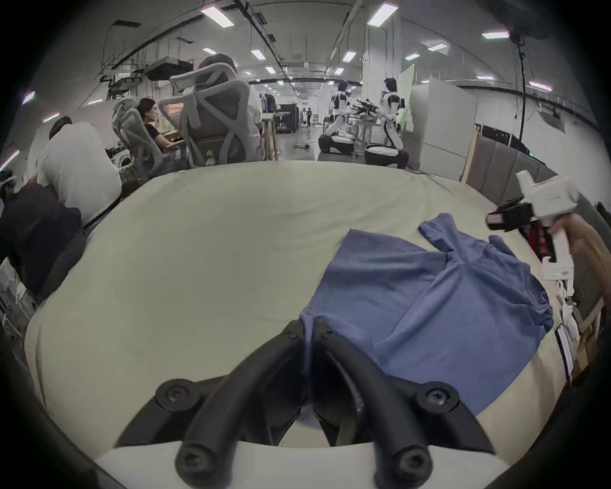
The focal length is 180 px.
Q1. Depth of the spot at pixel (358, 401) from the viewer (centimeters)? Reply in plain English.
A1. In camera coordinates, the spot at pixel (358, 401) has a depth of 4.8 centimeters.

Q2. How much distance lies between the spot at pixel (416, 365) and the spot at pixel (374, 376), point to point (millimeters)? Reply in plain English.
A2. The distance of the spot at pixel (416, 365) from the spot at pixel (374, 376) is about 115 millimeters.

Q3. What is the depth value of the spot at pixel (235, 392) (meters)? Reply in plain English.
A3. The spot at pixel (235, 392) has a depth from the camera of 0.047 meters.

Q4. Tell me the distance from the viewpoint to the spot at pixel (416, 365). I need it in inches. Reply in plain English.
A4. The camera is separated from the spot at pixel (416, 365) by 4.8 inches.

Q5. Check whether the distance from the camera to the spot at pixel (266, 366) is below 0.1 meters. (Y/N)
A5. Y

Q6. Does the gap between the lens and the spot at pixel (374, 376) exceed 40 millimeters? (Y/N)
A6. Y

